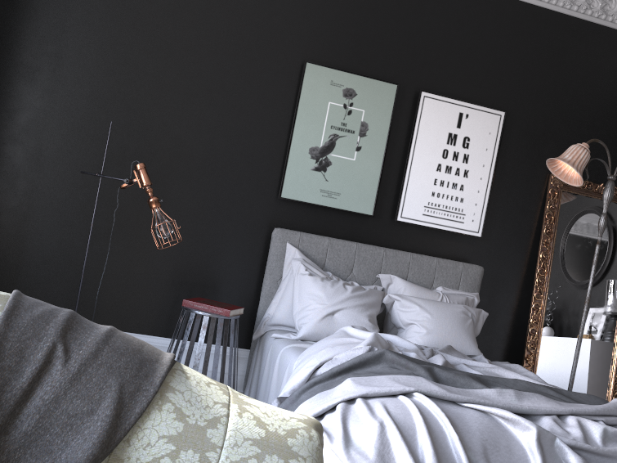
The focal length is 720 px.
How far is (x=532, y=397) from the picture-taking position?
3694 mm

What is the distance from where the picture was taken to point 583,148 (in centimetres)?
541

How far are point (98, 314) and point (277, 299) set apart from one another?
4.32ft

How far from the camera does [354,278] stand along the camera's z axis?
561cm

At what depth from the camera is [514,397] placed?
3.65 metres

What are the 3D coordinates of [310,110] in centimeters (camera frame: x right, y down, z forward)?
(1, -93, 557)

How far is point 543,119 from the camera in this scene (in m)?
6.14

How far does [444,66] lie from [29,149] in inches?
128

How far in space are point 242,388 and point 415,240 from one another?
5.97ft

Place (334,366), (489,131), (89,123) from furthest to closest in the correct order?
(489,131), (89,123), (334,366)

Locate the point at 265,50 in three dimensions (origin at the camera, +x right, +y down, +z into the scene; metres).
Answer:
(-0.33, -1.38, 5.51)

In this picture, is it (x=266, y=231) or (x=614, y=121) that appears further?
(x=614, y=121)

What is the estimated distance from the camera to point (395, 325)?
211 inches

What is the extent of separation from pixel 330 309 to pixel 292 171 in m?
1.19

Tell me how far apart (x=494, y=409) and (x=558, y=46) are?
3.88 m

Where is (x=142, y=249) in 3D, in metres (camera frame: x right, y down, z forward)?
(-1.23, 0.14, 5.37)

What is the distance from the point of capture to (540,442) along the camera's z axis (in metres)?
3.24

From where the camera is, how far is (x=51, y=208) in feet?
17.0

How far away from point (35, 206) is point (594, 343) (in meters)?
4.68

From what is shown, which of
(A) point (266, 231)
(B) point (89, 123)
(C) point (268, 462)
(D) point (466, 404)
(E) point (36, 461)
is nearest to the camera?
(E) point (36, 461)

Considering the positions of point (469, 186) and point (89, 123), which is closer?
point (89, 123)

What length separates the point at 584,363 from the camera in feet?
20.4

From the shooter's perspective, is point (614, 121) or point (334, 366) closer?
point (334, 366)
